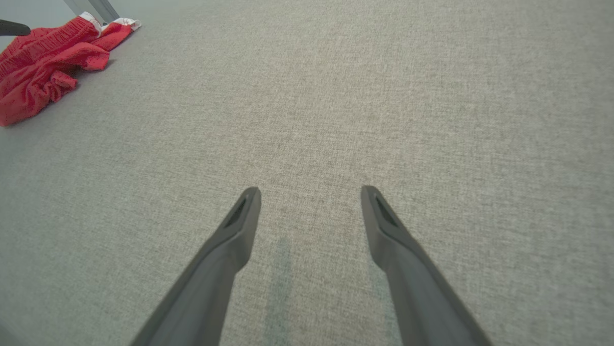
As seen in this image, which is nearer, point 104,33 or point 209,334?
point 209,334

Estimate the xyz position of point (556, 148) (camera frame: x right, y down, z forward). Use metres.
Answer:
(0.130, -0.013, 0.130)

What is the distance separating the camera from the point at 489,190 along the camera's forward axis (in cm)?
12.7

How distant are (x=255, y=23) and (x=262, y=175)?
20.3cm

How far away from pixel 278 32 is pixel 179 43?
0.128m

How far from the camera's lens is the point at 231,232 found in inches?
3.18

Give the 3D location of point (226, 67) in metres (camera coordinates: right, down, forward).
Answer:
(-0.076, -0.099, 0.235)

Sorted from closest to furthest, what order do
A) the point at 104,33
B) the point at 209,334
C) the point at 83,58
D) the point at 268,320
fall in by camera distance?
the point at 209,334, the point at 268,320, the point at 83,58, the point at 104,33

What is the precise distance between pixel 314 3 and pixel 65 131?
0.298m

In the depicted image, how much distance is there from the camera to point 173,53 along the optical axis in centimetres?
27.6

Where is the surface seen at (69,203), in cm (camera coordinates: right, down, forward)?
(-19.5, 2.5, 19.5)

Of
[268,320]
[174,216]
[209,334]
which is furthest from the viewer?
[174,216]

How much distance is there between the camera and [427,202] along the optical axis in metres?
0.131

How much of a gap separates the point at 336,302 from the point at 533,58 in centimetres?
20.0

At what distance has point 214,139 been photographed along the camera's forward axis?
0.187m

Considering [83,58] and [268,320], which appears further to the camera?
[83,58]

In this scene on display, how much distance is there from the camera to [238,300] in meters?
0.131

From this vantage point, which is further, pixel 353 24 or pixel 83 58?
pixel 83 58

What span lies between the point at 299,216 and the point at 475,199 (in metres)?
0.090

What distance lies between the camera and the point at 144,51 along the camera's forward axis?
11.84 inches

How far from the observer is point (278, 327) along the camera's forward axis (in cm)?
12.2

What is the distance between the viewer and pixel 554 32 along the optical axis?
0.176 metres

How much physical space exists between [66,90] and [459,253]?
428mm
